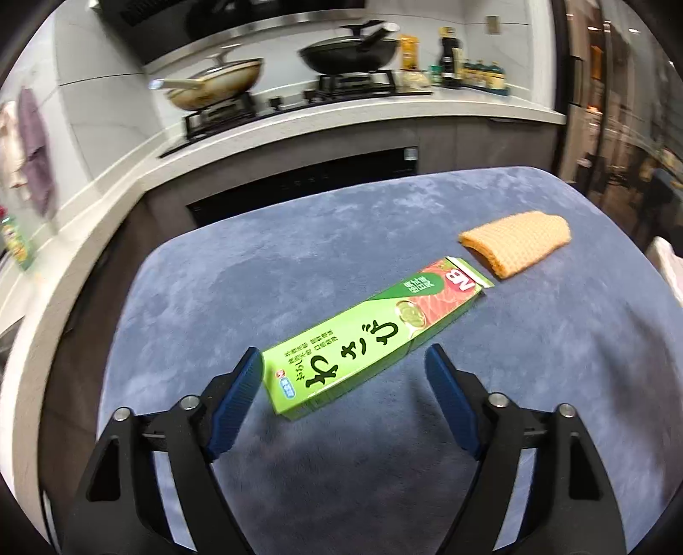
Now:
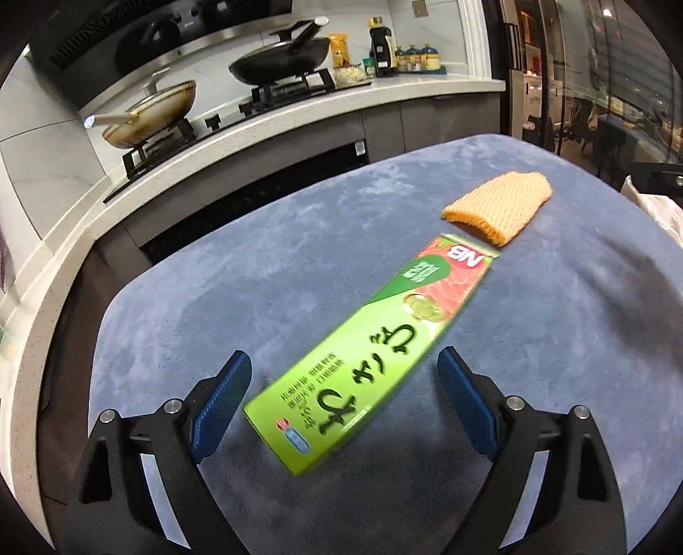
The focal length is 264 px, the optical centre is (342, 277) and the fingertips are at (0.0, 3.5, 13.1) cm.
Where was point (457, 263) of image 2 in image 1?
[451, 284]
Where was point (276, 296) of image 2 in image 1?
[302, 277]
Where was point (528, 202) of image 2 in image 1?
[541, 244]
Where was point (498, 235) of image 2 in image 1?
[501, 268]
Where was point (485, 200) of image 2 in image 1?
[500, 233]
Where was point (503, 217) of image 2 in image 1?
[510, 253]
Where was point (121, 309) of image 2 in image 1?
[161, 260]
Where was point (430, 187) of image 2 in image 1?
[459, 210]
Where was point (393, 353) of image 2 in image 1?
[376, 341]
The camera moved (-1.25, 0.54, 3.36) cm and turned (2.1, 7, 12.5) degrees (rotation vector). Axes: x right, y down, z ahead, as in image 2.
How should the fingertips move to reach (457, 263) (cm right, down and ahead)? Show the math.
In image 1: (451, 284)
Lens distortion: small
With the camera's turn undone = (451, 284) rotated by (-2.1, -7, -12.5) degrees = (415, 274)
Shift in x = 415 - 457 = -42 px
Pixels from centre = 415 - 342 = 73 px
Depth = (focal length · move right - pixels from centre · move ahead) / shift = (264 · (-1.25) - 73 · 3.36) / (-42) = (-330 - 245.28) / (-42) = -575.28 / (-42) = 13.7 cm
Right of the camera ≈ 6.4 cm
Down from the camera ≈ -0.8 cm
From the fingertips = (right, down, depth) - fingertips = (6.4, -0.8, 13.7) - (0.0, 3.5, 13.1) = (6.4, -4.3, 0.6) cm
Between the fingers? no
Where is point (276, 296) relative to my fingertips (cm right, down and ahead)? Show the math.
In image 1: (302, 277)
Lens distortion: small
With the camera's turn undone = (302, 277) rotated by (-2.1, -7, -12.5) degrees = (270, 299)
Shift in x = 270 - 276 = -6 px, too small to triangulate
Estimated depth ≈ 18.3 cm
Right of the camera = (x - centre x) · depth / focal length = (276 - 342) · 18.3 / 264 = -4.6 cm
Down from the camera = (y - centre y) · depth / focal length = (296 - 277) · 18.3 / 264 = 1.3 cm
From the fingertips = (right, down, depth) - fingertips = (-4.6, 1.3, 18.3) - (0.0, 3.5, 13.1) = (-4.6, -2.2, 5.2) cm
Between the fingers? no
